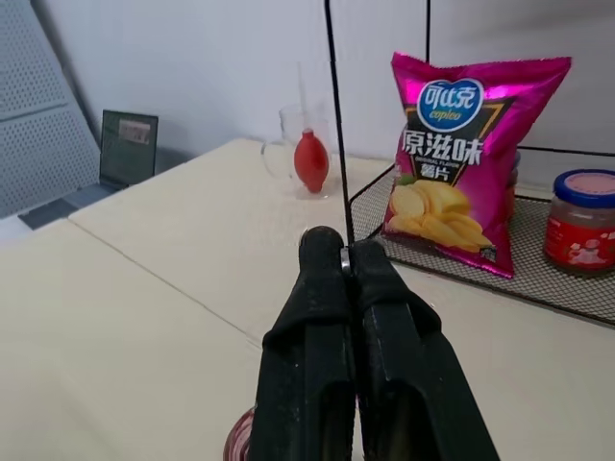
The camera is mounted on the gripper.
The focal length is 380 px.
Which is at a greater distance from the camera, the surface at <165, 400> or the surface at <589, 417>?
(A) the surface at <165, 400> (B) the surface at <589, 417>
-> A
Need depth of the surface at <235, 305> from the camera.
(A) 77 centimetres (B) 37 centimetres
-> B
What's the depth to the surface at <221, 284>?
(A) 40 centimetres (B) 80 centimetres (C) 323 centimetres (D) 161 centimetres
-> A
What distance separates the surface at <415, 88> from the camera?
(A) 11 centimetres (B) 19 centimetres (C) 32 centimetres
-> C
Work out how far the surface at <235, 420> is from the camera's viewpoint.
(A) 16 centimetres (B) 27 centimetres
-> B
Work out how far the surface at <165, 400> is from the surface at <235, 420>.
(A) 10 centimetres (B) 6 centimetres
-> B
